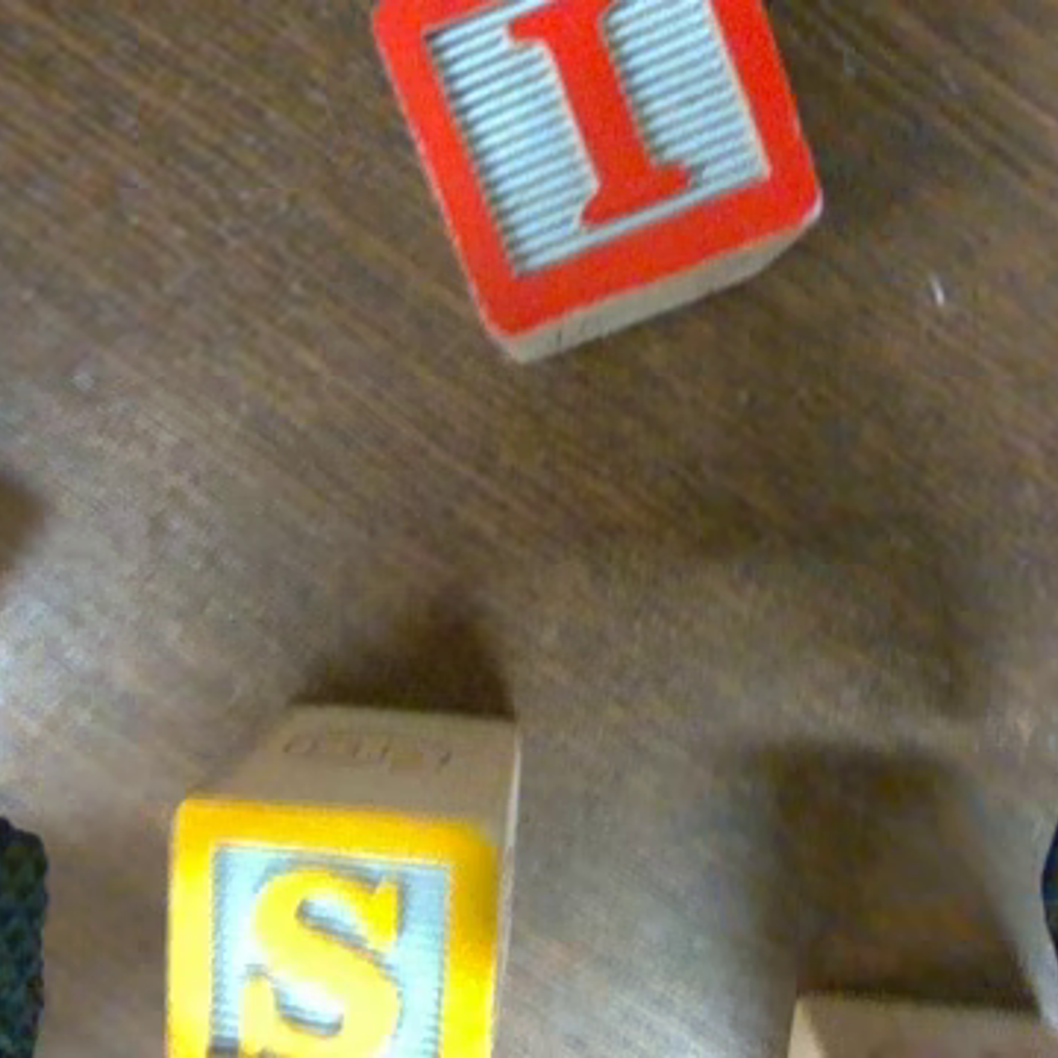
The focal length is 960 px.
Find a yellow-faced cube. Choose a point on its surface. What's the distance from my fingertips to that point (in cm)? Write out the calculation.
Where the fingertips would meet: at (506, 868), depth: about 9.5 cm
Yellow-faced cube: at (348, 847), depth: about 8.7 cm
Ahead = object depth - fingertip depth = 8.7 - 9.5 = -0.8 cm
Right of the fingertips: about -1.4 cm
Down from the fingertips: about -0.5 cm
Distance = sqrt(ahead^2 + right^2 + down^2) = sqrt((-0.8)^2 + (-1.4)^2 + (-0.5)^2) = 1.7 cm
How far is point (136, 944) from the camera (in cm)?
12.4
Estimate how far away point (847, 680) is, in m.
0.114
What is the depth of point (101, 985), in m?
0.124
